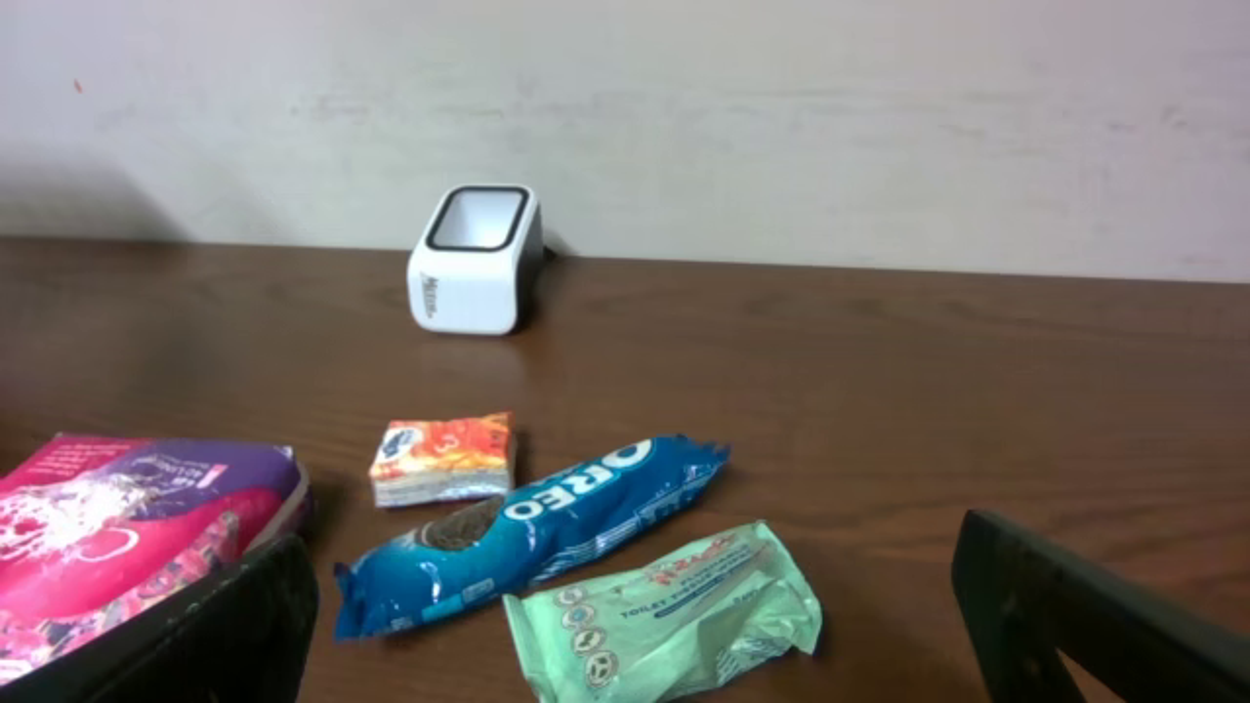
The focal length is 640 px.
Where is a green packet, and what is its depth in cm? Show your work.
Location: (649, 633)
Endpoints: (521, 668), (806, 583)
Span in the image = √((806 - 521)² + (668 - 583)²) = 297 px
Real span ≈ 11.6 cm
Depth = focal length × real span / span in the image = 640 × 11.6 / 297 = 25.0 cm
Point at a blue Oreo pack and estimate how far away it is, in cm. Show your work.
Location: (440, 569)
Endpoints: (342, 608), (727, 457)
Span in the image = √((727 - 342)² + (608 - 457)²) = 414 px
Real span ≈ 18.6 cm
Depth = focal length × real span / span in the image = 640 × 18.6 / 414 = 28.8 cm
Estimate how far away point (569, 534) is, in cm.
29.2
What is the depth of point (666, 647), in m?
0.231
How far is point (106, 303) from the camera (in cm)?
57.9
